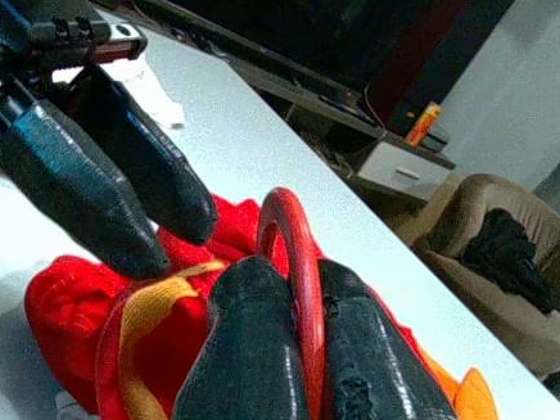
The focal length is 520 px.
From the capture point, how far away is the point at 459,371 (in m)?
0.61

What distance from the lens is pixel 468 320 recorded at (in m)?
0.76

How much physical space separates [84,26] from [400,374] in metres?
0.16

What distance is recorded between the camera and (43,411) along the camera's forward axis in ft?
0.95

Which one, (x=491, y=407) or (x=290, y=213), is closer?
(x=290, y=213)

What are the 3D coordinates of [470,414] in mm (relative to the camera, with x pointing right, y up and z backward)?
(185, -200, -511)

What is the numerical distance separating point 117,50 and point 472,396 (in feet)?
1.62

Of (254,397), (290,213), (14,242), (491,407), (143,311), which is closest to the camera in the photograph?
(254,397)

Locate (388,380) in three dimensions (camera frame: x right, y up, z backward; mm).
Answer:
(13, -20, -61)

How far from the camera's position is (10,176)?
14.7 centimetres

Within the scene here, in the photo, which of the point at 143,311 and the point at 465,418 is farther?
the point at 465,418

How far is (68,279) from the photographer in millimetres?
358

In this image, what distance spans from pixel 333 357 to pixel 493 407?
551mm

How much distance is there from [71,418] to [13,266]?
5.47 inches

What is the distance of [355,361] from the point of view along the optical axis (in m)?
0.06

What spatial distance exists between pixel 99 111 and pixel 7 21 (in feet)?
0.15

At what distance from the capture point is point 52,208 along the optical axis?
144mm

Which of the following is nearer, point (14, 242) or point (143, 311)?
point (143, 311)

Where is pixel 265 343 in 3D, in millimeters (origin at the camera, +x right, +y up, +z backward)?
(-2, -16, -63)

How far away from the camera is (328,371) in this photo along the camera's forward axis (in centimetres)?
6.4

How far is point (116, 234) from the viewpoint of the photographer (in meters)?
0.14

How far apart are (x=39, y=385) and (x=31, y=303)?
0.05m

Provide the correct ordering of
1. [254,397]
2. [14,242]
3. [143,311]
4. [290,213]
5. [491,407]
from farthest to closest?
[491,407] > [14,242] > [143,311] > [290,213] > [254,397]
